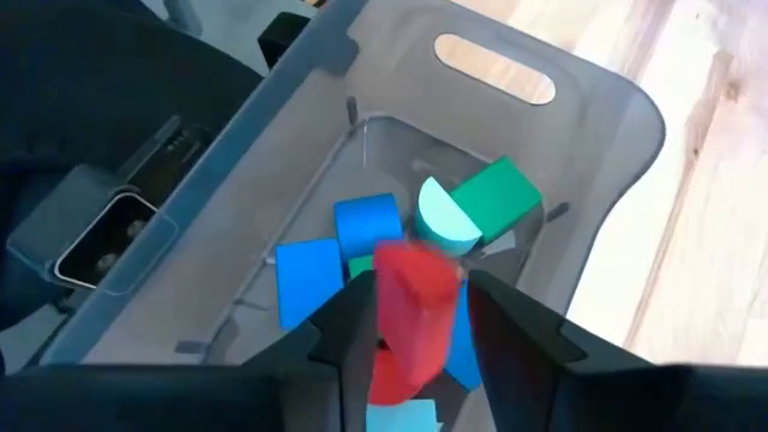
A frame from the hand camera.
Direction to move the gripper sideways, away from the green block seen at (x=497, y=196): left.
From the camera's view, the hand is located, with respect to the blue block seen at (x=366, y=215), on the right.
